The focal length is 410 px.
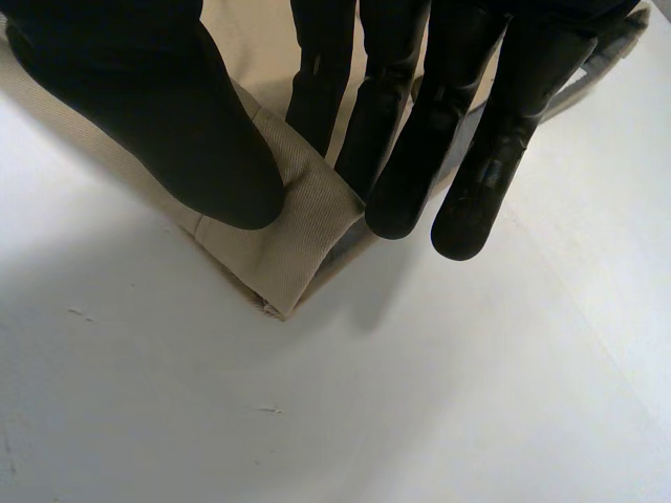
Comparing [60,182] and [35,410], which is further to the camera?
[60,182]

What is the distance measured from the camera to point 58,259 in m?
0.124

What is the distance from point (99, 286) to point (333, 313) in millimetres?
79

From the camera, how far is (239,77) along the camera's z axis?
183 millimetres

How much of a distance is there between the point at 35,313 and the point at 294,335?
0.255 feet

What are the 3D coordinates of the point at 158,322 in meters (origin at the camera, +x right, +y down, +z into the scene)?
(-0.054, 0.023, 0.129)

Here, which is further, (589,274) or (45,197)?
(589,274)

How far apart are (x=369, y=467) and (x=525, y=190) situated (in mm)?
178

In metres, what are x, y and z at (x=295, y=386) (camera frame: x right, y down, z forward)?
(-0.012, 0.046, 0.138)

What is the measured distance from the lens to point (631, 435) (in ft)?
0.644

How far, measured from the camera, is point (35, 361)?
11.2 centimetres

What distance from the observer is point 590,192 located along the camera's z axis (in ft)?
0.879

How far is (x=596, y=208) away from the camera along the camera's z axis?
0.263m

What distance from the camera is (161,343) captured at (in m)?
0.127

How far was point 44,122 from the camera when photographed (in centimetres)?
13.6

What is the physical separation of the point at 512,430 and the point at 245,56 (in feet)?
0.655

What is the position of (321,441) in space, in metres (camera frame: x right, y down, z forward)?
(-0.003, 0.063, 0.135)

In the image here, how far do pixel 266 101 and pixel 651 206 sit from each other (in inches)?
11.19

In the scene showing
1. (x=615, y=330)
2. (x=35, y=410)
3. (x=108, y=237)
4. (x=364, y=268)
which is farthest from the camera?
(x=615, y=330)

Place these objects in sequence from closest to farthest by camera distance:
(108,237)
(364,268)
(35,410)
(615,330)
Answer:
(35,410)
(108,237)
(364,268)
(615,330)

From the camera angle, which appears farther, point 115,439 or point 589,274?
point 589,274

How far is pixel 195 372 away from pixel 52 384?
0.123 ft

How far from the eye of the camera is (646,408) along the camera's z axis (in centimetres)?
20.8
